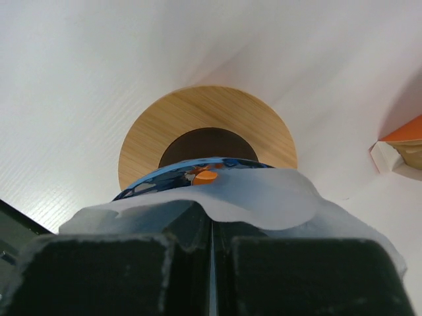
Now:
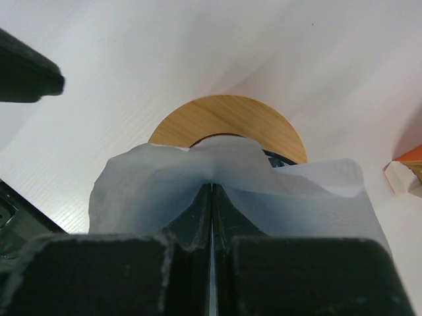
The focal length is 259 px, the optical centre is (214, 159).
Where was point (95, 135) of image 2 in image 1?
[68, 126]
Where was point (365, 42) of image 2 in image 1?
[354, 18]
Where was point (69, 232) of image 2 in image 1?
[50, 228]
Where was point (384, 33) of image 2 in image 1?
[373, 8]
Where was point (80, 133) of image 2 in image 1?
[51, 125]
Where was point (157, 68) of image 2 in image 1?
[132, 50]
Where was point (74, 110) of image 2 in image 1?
[43, 100]
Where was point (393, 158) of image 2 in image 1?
[379, 139]
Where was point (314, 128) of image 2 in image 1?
[300, 110]
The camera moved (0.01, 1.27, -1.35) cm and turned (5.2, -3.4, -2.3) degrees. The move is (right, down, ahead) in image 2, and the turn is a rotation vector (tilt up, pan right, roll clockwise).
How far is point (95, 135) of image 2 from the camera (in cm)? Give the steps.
In image 1: (68, 126)
Lens distortion: small
Corrected for the turn = (68, 126) rotated by (-5.2, 3.4, 2.3) degrees = (90, 145)
Parallax in y = 145 - 135 = 10 px
Pixels from centre = 145 - 159 = -14 px
Depth = (focal length * move down - pixels from centre * move ahead) / parallax = (259 * 1.27 - (-14) * (-1.35)) / 10 = (328.93 - 18.9) / 10 = 310.03 / 10 = 31.0 cm
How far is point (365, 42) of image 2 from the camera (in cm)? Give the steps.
In image 1: (354, 18)
Lens distortion: small
Corrected for the turn = (354, 18) rotated by (-5.2, 3.4, 2.3) degrees = (373, 49)
Parallax in x = 373 - 365 = 8 px, too small to triangulate
Estimated depth ~ 28.7 cm
